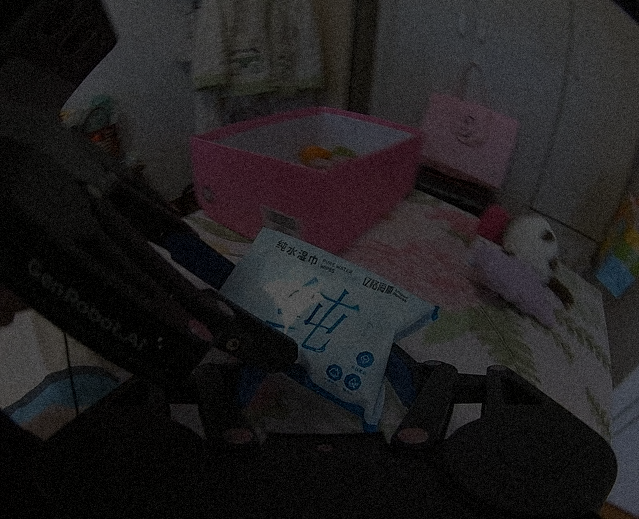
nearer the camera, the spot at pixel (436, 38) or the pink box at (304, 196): The pink box at (304, 196).
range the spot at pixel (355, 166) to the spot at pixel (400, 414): 0.22 meters.
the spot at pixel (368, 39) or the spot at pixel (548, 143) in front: The spot at pixel (548, 143).
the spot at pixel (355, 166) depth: 0.27 meters.
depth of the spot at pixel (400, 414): 0.20 meters.
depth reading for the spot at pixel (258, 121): 0.38 meters.
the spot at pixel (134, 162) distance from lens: 0.98 meters.
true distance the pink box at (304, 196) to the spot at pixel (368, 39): 1.26 meters.
